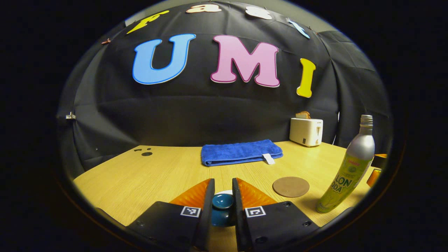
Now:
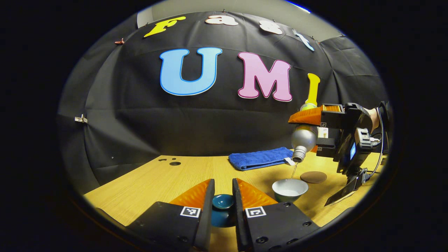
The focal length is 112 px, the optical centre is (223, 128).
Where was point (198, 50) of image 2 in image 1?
[171, 38]
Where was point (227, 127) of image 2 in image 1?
[200, 115]
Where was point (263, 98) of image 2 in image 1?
[242, 82]
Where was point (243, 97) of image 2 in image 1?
[216, 81]
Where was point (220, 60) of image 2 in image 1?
[192, 45]
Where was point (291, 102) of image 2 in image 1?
[279, 88]
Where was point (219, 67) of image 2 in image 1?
[191, 52]
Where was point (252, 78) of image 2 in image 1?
[228, 60]
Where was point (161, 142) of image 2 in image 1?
[139, 132]
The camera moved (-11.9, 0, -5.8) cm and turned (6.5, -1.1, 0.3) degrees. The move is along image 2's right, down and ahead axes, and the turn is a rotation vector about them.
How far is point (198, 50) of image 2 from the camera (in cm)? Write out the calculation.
Match in image 1: (171, 38)
Lens distortion: too large to triangulate
Depth by eye ≈ 43.5 cm
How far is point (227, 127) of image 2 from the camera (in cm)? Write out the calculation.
Match in image 1: (200, 115)
Lens distortion: small
Corrected for the turn = (200, 115) rotated by (-6.5, 1.1, -0.3) degrees = (202, 128)
Shift in x = 202 − 227 = -25 px
Pixels from centre = 202 − 223 = -21 px
Depth = (focal length × move right − pixels from centre × move ahead) ÷ shift = (112 × (-11.9) − (-21) × (-5.8)) ÷ (-25) = (-1332.8 − 121.8) ÷ (-25) = -1454.6 ÷ (-25) = 58.2 cm
